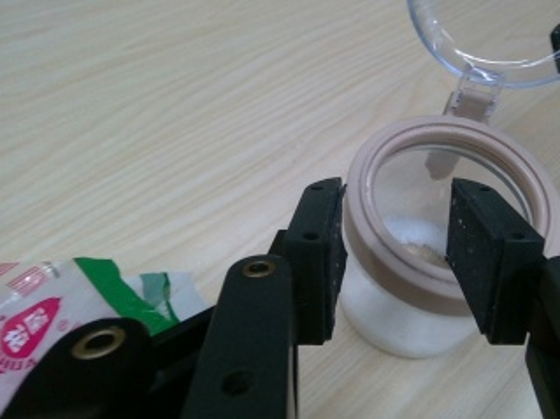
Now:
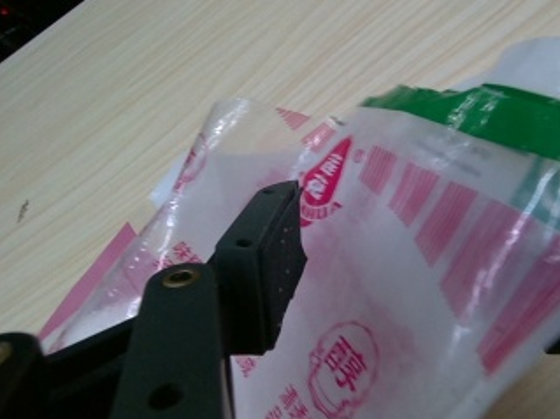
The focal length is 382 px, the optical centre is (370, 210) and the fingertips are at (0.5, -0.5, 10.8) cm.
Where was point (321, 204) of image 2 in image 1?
[19, 357]
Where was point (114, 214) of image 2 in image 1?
out of view
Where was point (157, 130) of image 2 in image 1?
out of view
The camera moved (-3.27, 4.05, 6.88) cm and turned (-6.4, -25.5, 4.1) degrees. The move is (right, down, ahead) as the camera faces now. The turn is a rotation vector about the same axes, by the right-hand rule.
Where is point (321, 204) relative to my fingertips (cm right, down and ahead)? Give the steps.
Match in image 1: (19, 357)
Lens distortion: small
With the camera's turn undone = (19, 357) rotated by (6.4, 25.5, -4.1) degrees = (265, 296)
Disparity in y = 296 - 204 = 92 px
Pixels from centre = 296 - 210 = 86 px
Depth = (focal length · move down - pixels from centre · move ahead) / disparity = (382 · 4.05 - 86 · 6.88) / 92 = (1547.1 - 591.68) / 92 = 955.42 / 92 = 10.4 cm
Right of the camera = (x - centre x) · depth / focal length = (321 - 370) · 10.4 / 382 = -1.3 cm
Down from the camera = (y - centre y) · depth / focal length = (204 - 210) · 10.4 / 382 = -0.2 cm
From the fingertips = (right, down, depth) - fingertips = (-1.3, -0.2, 10.4) - (0.5, -0.5, 10.8) = (-1.8, 0.3, -0.4) cm
Would the fingertips close on that exact spot? yes
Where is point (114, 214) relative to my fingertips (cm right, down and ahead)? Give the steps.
Match in image 1: out of view, so can't triangulate
Estimated depth ≈ 20.0 cm
Right of the camera = (x - centre x) · depth / focal length = (114 - 370) · 20.0 / 382 = -13.4 cm
Down from the camera = (y - centre y) · depth / focal length = (214 - 210) · 20.0 / 382 = 0.2 cm
From the fingertips = (right, down, depth) - fingertips = (-13.4, 0.2, 20.0) - (0.5, -0.5, 10.8) = (-13.9, 0.7, 9.2) cm
Would the fingertips close on that exact spot? no
